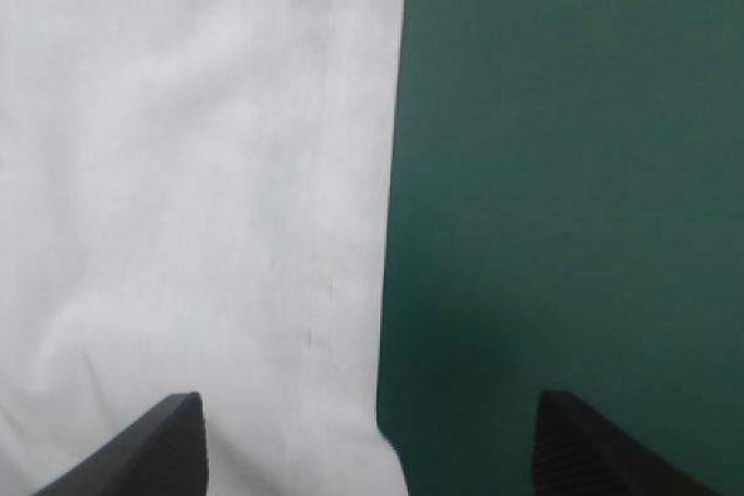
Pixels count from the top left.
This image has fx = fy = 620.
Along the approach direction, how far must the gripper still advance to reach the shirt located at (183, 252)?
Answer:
7.4 cm
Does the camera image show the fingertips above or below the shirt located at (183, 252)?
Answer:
below
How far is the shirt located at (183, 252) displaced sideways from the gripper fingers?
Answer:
5.4 cm left
